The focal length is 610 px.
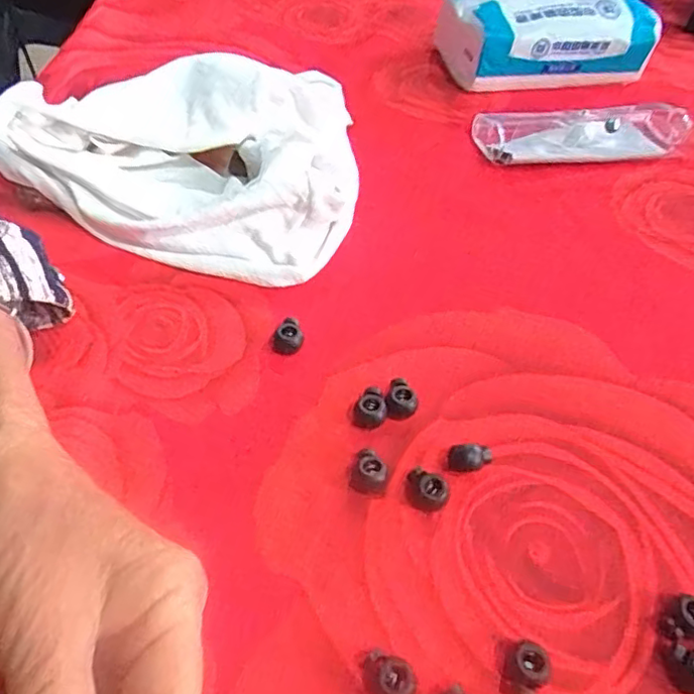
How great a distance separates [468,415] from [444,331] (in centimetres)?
5.3

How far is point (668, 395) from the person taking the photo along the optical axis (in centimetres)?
30.8

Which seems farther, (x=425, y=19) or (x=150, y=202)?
(x=425, y=19)

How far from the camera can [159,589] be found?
186 mm

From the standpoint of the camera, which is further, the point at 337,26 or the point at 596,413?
the point at 337,26

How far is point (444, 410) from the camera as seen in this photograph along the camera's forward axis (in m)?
0.297

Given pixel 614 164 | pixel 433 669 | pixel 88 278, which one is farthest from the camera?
pixel 614 164

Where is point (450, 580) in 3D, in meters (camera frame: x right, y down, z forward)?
(0.041, 0.094, 0.247)

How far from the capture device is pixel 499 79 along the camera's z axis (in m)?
0.477

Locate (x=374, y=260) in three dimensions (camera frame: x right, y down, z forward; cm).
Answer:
(1.7, -5.2, 36.7)

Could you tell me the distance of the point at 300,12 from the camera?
0.568 metres

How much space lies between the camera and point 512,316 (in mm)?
339

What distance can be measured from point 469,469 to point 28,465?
0.176 metres

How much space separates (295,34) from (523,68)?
206 mm

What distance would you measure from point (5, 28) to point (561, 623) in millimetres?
1034

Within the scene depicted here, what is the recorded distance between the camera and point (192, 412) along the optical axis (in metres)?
0.289

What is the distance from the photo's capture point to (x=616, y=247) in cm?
37.7

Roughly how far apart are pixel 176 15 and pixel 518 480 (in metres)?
0.509

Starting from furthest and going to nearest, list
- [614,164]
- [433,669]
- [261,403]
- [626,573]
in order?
[614,164]
[261,403]
[626,573]
[433,669]

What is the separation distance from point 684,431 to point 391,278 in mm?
169

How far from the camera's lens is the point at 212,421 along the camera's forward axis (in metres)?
0.287

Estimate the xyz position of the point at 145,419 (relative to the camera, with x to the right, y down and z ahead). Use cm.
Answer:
(-9.4, 3.4, 28.5)

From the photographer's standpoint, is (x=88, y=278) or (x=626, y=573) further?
(x=88, y=278)
